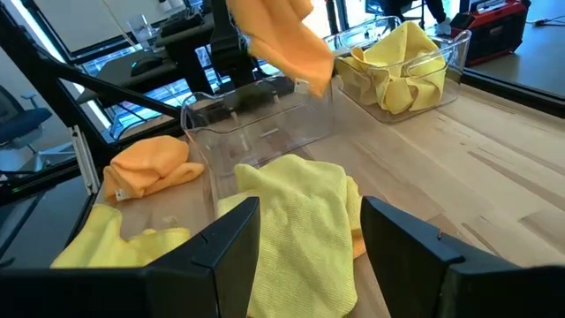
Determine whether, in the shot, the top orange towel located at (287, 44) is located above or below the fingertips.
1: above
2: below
1
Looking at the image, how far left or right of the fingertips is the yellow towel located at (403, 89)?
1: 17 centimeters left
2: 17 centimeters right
2
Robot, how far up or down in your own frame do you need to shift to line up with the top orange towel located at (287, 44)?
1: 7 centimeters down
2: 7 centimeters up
2
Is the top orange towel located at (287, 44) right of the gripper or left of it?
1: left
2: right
1
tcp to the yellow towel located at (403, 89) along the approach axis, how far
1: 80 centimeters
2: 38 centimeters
2
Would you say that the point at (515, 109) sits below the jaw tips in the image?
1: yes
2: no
2
